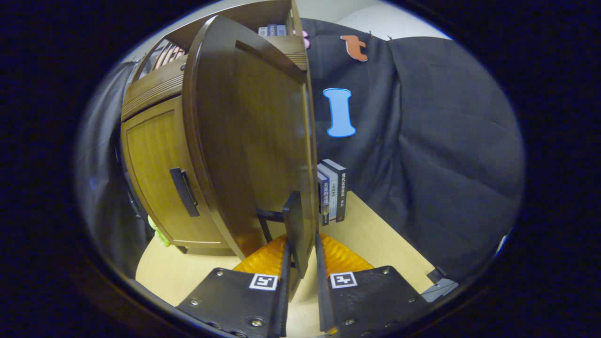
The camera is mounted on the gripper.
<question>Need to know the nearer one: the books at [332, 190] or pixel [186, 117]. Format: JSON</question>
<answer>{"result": "pixel [186, 117]"}</answer>
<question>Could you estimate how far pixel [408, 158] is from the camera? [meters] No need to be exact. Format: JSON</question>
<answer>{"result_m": 0.74}</answer>
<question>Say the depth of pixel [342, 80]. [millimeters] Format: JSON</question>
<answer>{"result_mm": 661}</answer>
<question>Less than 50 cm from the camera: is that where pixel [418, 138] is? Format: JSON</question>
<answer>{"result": false}</answer>
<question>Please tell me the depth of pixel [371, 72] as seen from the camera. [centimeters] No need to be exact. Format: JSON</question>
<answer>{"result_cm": 66}</answer>
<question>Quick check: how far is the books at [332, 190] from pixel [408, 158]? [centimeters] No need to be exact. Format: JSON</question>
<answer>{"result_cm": 59}</answer>
